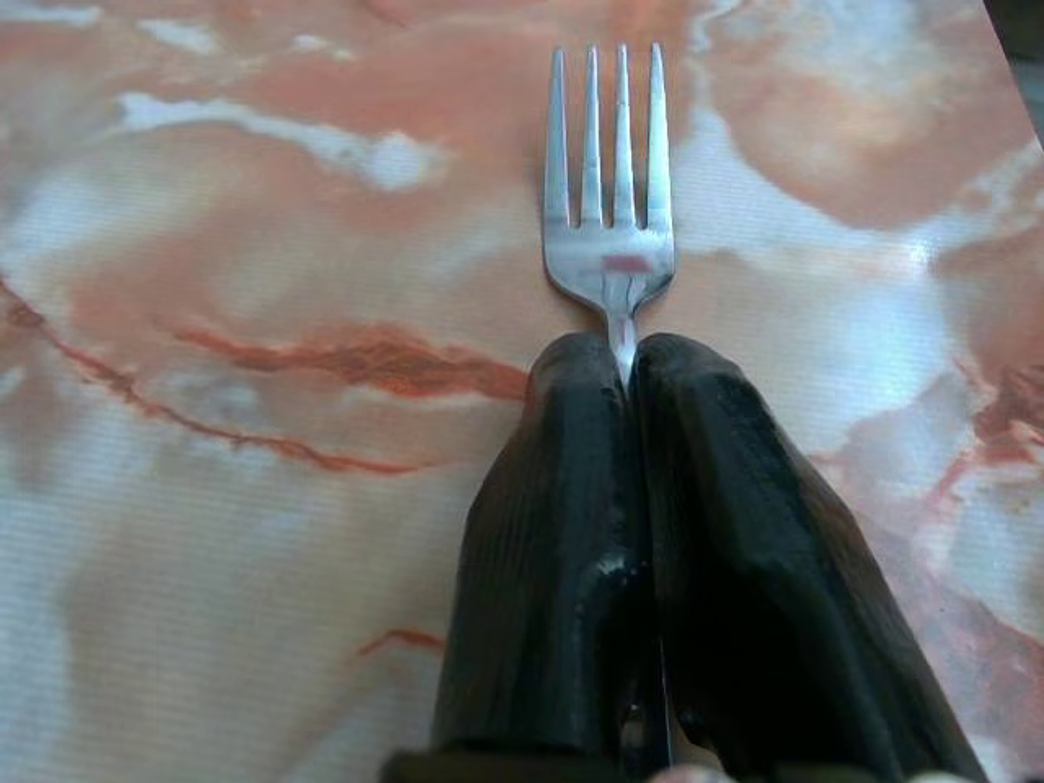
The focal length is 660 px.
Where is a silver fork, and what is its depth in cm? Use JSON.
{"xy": [607, 245], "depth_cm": 13.0}
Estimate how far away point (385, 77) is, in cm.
14.9
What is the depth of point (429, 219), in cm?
12.6
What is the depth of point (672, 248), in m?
0.125
